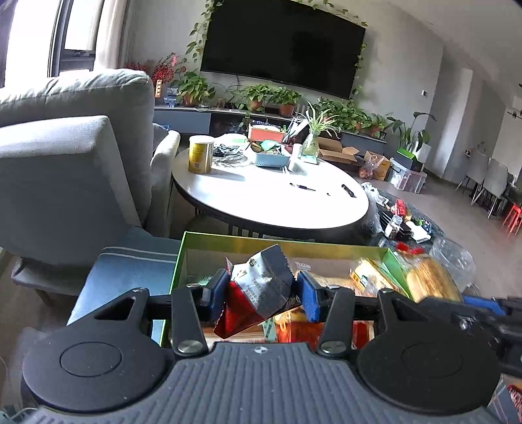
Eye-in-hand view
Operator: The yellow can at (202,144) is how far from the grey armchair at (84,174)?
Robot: Approx. 508 mm.
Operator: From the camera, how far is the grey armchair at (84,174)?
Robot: Approx. 265 mm.
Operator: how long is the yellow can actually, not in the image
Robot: Approx. 129 mm.
